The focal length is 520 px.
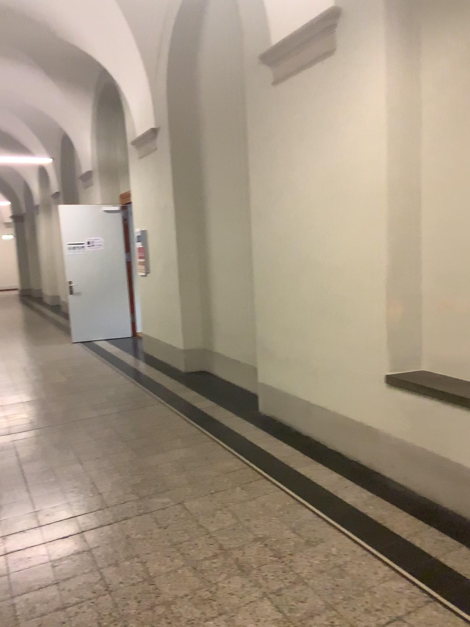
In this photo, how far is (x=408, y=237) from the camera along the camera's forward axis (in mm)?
3266

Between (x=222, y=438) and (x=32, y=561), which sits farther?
(x=222, y=438)

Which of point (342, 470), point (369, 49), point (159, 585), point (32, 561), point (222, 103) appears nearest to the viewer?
point (159, 585)

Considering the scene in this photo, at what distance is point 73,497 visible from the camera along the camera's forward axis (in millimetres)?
3299

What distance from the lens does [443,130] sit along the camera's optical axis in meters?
3.05

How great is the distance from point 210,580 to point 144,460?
151 cm

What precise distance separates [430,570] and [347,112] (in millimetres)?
2692

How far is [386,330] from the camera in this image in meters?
3.30

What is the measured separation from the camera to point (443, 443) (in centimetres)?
296

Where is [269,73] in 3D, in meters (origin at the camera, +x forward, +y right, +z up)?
(4.13, 0.28, 1.86)

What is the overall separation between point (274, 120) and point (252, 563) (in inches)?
126

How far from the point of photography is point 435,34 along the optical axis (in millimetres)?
3043

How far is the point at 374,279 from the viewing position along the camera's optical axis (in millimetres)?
3316

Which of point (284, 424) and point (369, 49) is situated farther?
point (284, 424)

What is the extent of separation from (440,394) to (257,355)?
2.10m

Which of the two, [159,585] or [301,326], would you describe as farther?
[301,326]

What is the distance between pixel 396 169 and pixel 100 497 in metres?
2.76

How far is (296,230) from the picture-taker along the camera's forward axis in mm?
4059

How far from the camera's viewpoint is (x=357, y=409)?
3.61 metres

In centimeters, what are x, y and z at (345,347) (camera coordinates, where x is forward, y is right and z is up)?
(368, 79, -29)

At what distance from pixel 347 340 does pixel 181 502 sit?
1550 millimetres

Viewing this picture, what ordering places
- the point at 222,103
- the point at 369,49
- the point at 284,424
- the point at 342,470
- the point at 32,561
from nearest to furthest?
the point at 32,561 → the point at 369,49 → the point at 342,470 → the point at 284,424 → the point at 222,103

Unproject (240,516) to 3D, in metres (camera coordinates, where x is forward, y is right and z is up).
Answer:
(2.97, 0.03, -1.20)
